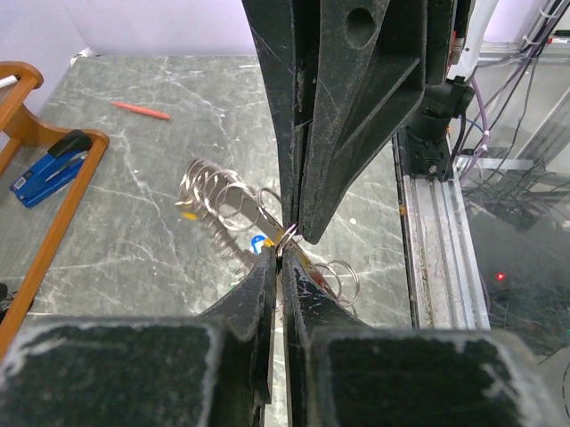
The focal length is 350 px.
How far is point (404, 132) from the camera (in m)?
0.618
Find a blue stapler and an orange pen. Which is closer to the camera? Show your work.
Blue stapler: at (58, 166), depth ~ 58.6 cm
Orange pen: at (135, 108), depth ~ 70.0 cm
Depths: 58.6 < 70.0
Answer: blue stapler
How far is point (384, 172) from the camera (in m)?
0.587
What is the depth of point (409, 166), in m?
0.580
